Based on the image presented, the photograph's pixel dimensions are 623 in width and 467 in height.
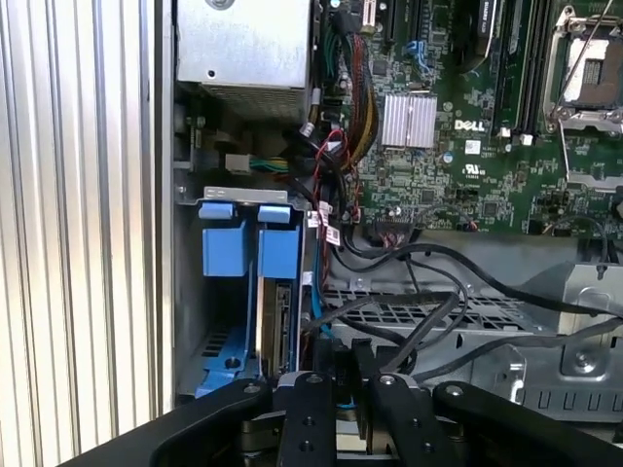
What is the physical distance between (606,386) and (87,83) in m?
0.488

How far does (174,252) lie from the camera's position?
201 millimetres

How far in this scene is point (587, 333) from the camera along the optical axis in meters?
0.242

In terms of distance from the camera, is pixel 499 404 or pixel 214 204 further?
pixel 214 204

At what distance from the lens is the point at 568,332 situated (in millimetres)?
275

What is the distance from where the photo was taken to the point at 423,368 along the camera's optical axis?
0.278m

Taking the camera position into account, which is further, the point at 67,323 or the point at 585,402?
the point at 67,323

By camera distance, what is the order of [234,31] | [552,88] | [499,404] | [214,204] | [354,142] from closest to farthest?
[499,404] < [234,31] < [214,204] < [354,142] < [552,88]

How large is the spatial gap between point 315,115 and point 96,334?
29.2 cm

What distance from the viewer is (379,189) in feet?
1.112

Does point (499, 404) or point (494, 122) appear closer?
point (499, 404)

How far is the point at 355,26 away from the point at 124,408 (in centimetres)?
40.2

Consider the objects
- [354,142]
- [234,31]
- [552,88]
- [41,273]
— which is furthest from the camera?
[41,273]

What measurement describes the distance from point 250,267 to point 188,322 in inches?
2.37

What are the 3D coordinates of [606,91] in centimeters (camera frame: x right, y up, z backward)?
(25.3, 12.6, -32.6)

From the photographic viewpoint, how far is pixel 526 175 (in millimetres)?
339

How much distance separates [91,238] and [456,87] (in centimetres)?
35.3

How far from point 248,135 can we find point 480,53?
0.598ft

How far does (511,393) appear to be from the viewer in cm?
22.3

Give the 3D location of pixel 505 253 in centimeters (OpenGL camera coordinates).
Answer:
(18.5, -1.4, -36.3)

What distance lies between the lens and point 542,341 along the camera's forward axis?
0.803 ft

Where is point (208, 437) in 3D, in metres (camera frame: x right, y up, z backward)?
(-0.024, -0.047, -0.091)

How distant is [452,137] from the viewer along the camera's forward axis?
33.2 cm
